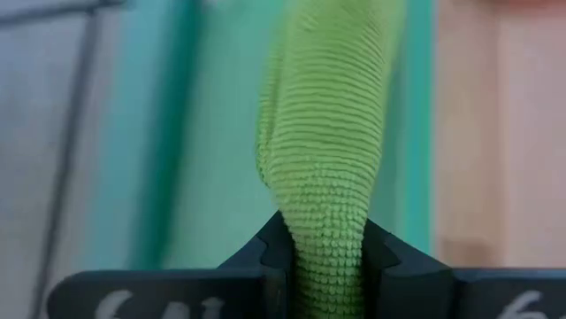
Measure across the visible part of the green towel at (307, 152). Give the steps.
Real size ~ 4.0 cm
Opposite edges: (256, 145), (378, 162)
Size in the image = sqrt((378 - 256)**2 + (162 - 145)**2) = 123 px
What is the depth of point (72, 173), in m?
0.28
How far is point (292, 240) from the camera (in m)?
0.07
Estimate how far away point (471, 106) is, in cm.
17.3
